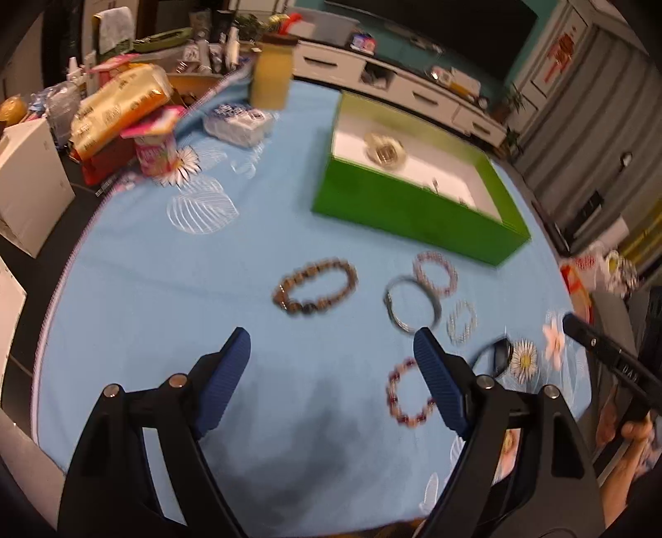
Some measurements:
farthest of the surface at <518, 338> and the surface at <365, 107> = surface at <365, 107>
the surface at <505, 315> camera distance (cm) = 27
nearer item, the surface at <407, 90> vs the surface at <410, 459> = surface at <410, 459>
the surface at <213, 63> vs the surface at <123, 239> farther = surface at <213, 63>
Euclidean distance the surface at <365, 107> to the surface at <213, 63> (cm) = 27
